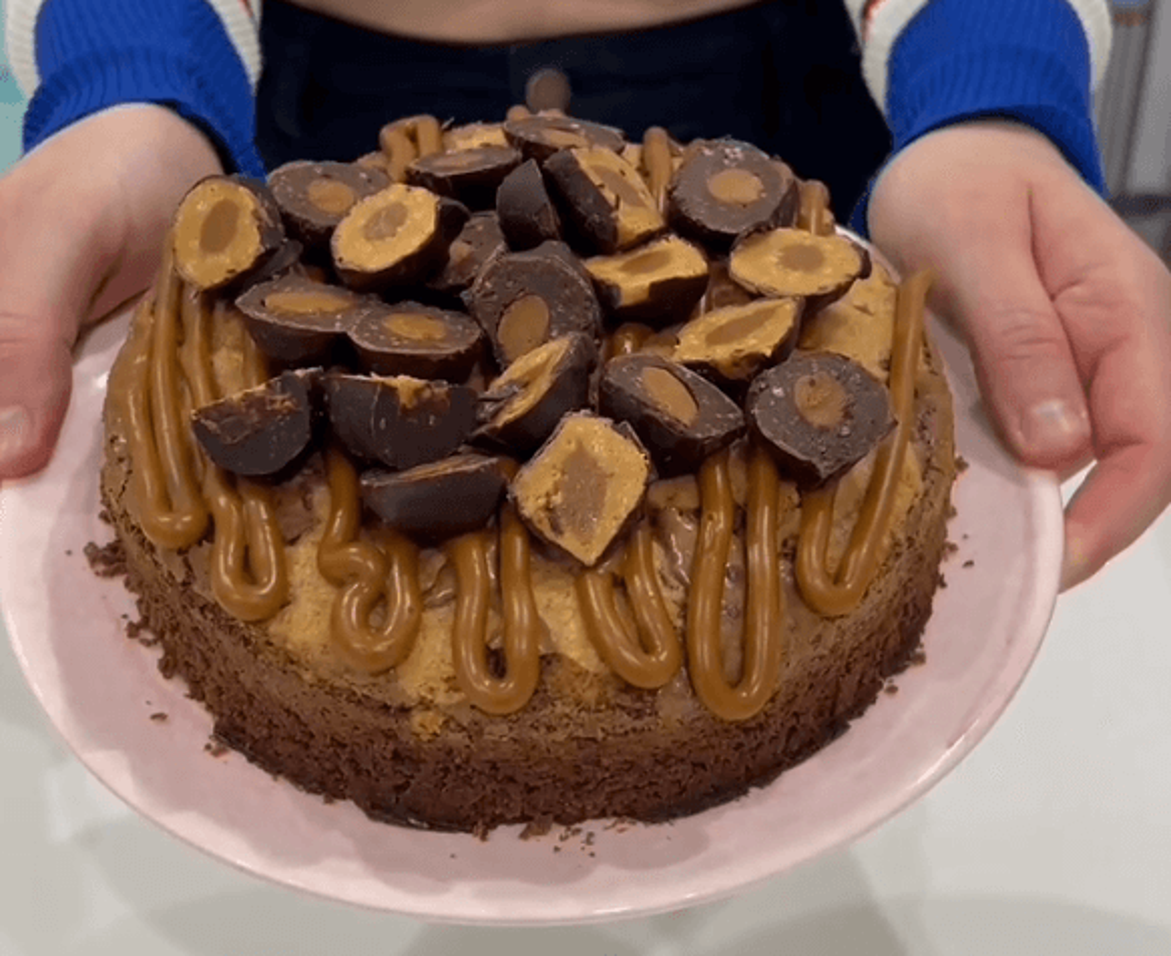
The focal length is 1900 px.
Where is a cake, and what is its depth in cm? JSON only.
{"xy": [529, 472], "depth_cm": 45.6}
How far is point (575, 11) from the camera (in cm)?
66.0
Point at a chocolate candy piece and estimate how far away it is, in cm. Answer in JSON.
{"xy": [583, 485], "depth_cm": 45.3}
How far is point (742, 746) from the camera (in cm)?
47.4
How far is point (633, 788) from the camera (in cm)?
47.2
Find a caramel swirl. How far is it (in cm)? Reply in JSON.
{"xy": [878, 487], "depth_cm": 47.8}
